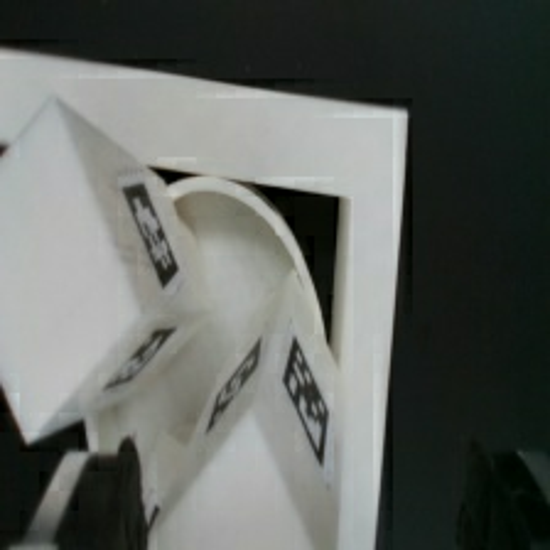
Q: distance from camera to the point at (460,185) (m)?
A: 0.18 meters
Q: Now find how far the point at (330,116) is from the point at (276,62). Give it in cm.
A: 4 centimeters
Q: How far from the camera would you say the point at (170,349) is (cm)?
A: 15 centimeters
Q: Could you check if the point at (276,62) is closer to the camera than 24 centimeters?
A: yes
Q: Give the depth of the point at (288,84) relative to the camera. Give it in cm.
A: 18 centimeters
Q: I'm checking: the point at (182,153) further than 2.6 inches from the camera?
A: yes
